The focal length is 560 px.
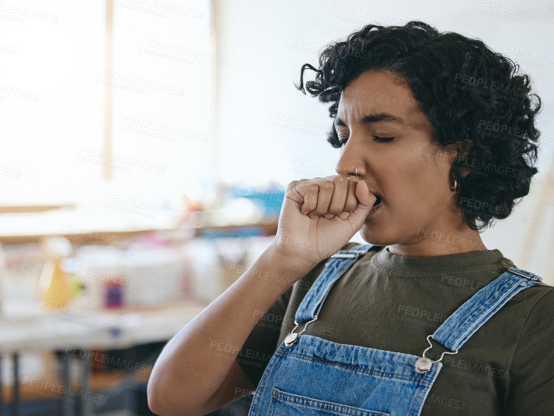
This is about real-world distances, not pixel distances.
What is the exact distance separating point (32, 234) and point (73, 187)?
92 cm

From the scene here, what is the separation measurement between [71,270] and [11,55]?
1645 millimetres

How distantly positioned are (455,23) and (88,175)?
2.54 meters

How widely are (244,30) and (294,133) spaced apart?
108 cm

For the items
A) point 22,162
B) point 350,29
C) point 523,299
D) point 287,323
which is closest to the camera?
point 523,299

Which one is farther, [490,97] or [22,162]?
[22,162]

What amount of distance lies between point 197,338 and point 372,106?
1.71ft

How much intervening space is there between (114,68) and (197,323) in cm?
326

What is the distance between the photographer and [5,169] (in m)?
3.50

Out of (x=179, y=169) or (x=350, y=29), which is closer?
(x=350, y=29)

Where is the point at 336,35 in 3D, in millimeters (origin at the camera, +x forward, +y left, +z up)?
(3098, -332, 960)

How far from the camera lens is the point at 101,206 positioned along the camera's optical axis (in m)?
3.63

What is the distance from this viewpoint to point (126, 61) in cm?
394

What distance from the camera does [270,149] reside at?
12.3 feet

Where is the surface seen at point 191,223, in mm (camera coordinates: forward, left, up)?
(3435, 524, -98)

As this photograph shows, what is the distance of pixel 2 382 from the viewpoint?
2648 mm

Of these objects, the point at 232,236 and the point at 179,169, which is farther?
the point at 179,169

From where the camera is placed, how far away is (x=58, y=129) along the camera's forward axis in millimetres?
3673

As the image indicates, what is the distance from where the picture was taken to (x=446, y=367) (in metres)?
0.86

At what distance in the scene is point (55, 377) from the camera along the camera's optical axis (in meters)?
3.16

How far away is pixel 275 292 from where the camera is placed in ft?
3.25

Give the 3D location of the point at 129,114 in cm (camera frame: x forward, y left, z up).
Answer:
(396, 104, 66)

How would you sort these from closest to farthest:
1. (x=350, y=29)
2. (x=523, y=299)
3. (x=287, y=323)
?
(x=523, y=299), (x=287, y=323), (x=350, y=29)
